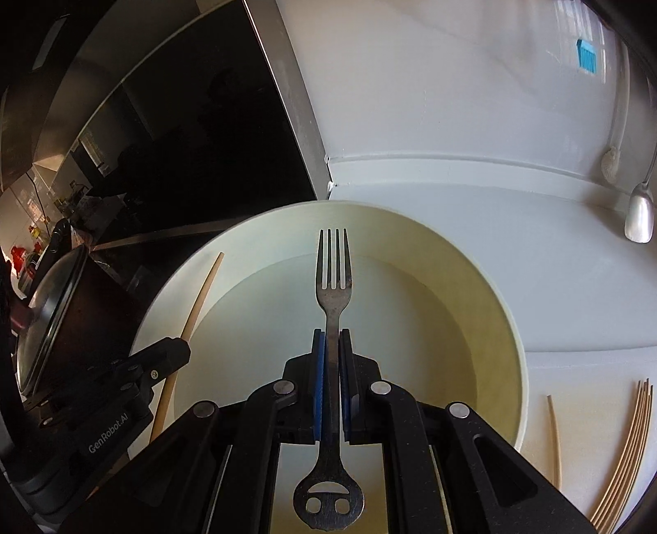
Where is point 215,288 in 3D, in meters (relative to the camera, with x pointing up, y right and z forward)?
(-0.008, -0.116, 0.237)

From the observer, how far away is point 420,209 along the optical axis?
0.940 feet

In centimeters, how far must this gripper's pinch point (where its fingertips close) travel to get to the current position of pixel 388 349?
6.5

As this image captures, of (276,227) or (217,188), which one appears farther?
(217,188)

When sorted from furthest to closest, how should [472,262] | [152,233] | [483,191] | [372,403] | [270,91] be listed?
[152,233], [483,191], [270,91], [472,262], [372,403]

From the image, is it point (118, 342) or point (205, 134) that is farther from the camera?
point (205, 134)

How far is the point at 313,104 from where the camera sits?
264 millimetres

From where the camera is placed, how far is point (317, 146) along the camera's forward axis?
11.58 inches

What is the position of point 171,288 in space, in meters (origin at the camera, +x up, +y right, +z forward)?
(-0.007, -0.147, 0.201)

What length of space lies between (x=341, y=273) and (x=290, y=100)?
20.2 centimetres

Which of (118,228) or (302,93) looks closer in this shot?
(302,93)

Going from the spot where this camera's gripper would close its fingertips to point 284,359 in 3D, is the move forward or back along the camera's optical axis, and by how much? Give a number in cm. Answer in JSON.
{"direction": "forward", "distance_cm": 6.2}

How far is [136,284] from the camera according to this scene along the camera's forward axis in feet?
0.866

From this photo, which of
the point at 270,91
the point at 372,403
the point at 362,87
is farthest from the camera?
the point at 362,87

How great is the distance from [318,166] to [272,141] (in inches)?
3.09

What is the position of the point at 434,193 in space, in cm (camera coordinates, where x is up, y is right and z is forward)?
(11.4, 13.7, 29.8)

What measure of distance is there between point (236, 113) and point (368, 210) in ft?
0.595

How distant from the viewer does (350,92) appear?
244mm

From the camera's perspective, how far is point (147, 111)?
8.09 inches

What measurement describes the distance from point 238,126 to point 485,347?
1.007 feet

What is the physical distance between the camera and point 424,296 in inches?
7.64

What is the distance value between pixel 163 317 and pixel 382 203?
281mm

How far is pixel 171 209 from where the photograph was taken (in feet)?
1.189

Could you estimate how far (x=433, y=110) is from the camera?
238 millimetres

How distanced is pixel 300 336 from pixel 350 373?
121mm

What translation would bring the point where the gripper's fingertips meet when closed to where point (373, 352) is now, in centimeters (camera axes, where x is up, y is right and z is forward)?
(-1.6, 3.1, 4.9)

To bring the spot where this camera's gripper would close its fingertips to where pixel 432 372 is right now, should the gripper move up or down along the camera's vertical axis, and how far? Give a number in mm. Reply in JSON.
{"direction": "down", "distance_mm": 29}
